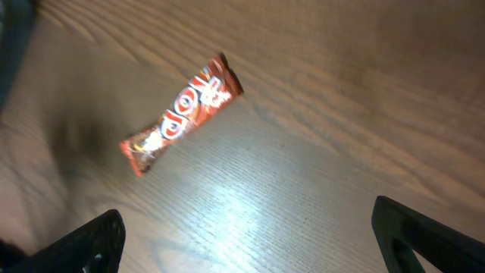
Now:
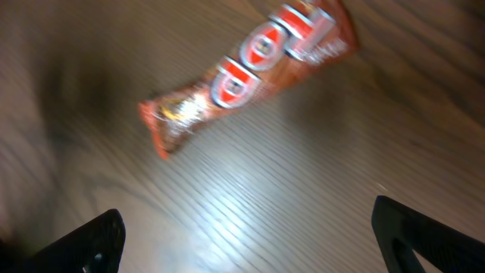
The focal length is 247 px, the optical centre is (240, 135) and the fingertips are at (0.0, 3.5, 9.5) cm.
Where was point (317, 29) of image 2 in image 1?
[212, 88]
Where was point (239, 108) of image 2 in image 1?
[178, 138]
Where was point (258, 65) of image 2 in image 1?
[185, 112]
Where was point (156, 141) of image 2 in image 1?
[133, 166]
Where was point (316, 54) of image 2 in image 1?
[215, 101]
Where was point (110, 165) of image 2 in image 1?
[105, 187]
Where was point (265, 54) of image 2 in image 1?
[188, 105]
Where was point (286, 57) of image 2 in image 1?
[200, 104]
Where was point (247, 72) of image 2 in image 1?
[179, 116]
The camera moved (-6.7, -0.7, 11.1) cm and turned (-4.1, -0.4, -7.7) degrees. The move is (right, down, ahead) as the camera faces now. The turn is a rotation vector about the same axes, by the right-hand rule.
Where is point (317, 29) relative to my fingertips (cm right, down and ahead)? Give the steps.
Match in image 1: (212, 88)
Lens distortion: small
With the camera's turn undone = (212, 88) rotated by (4.1, 0.4, 7.7) degrees = (221, 66)
Shift in x = 221 - 317 = -96 px
Pixels from centre = 221 - 240 = -19 px
Depth = (focal length · move right - pixels from centre · move ahead) / shift = (247 · (-6.7) - (-19) · 11.1) / (-96) = (-1654.9 - (-210.9)) / (-96) = -1444 / (-96) = 15.0 cm
Right of the camera = (x - centre x) · depth / focal length = (317 - 240) · 15.0 / 247 = 4.7 cm
Down from the camera = (y - centre y) · depth / focal length = (29 - 135) · 15.0 / 247 = -6.4 cm
From the fingertips = (right, down, depth) - fingertips = (4.7, -6.4, 15.0) - (0.0, 3.5, 9.5) = (4.7, -9.9, 5.5) cm
Between the fingers? no
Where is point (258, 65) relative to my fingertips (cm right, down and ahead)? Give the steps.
Match in image 1: (185, 112)
Lens distortion: small
With the camera's turn undone = (185, 112) rotated by (4.1, 0.4, 7.7) degrees = (191, 87)
Shift in x = 191 - 258 = -67 px
Pixels from centre = 191 - 240 = -49 px
Depth = (focal length · move right - pixels from centre · move ahead) / shift = (247 · (-6.7) - (-49) · 11.1) / (-67) = (-1654.9 - (-543.9)) / (-67) = -1111 / (-67) = 16.6 cm
Right of the camera = (x - centre x) · depth / focal length = (258 - 240) · 16.6 / 247 = 1.2 cm
Down from the camera = (y - centre y) · depth / focal length = (65 - 135) · 16.6 / 247 = -4.7 cm
From the fingertips = (right, down, depth) - fingertips = (1.2, -4.7, 16.6) - (0.0, 3.5, 9.5) = (1.2, -8.2, 7.1) cm
Between the fingers? no
